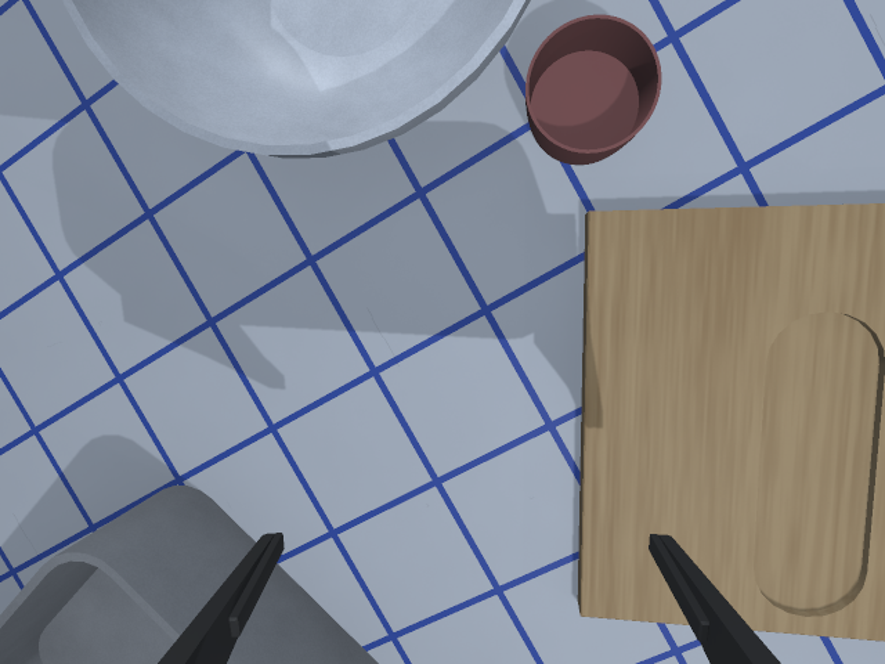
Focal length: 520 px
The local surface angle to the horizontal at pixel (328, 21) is 0°.
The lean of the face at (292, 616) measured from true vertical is 0°.
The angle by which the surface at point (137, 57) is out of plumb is 19°.
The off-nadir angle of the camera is 11°.
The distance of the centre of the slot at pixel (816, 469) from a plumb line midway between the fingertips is 124 mm.
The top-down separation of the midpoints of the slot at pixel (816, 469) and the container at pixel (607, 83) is 158 mm.
